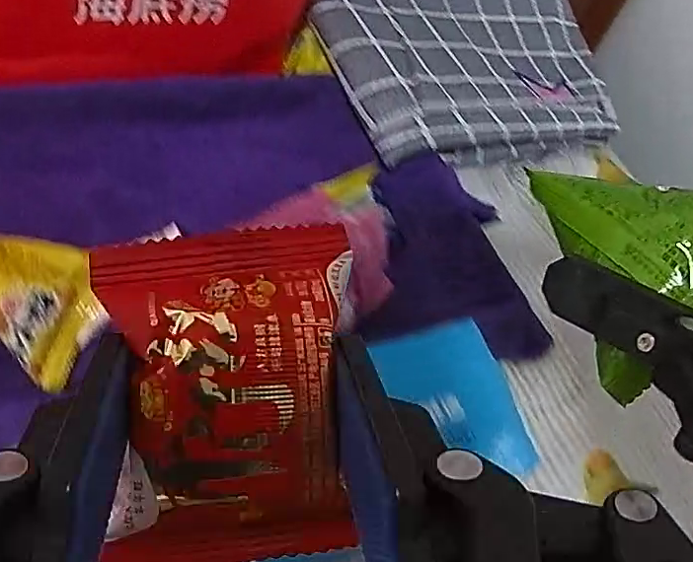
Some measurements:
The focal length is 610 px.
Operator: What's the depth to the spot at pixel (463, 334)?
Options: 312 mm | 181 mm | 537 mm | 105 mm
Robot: 312 mm
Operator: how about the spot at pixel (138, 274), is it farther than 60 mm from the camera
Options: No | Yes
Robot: Yes
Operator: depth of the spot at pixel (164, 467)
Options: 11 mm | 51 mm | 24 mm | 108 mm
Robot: 108 mm
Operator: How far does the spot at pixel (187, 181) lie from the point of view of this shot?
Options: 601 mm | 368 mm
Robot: 368 mm
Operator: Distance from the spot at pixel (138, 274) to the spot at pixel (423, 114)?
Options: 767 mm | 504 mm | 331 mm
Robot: 331 mm
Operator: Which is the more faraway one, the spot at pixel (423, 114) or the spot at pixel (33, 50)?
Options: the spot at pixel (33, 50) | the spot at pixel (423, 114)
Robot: the spot at pixel (423, 114)
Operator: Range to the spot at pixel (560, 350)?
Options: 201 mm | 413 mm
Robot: 413 mm
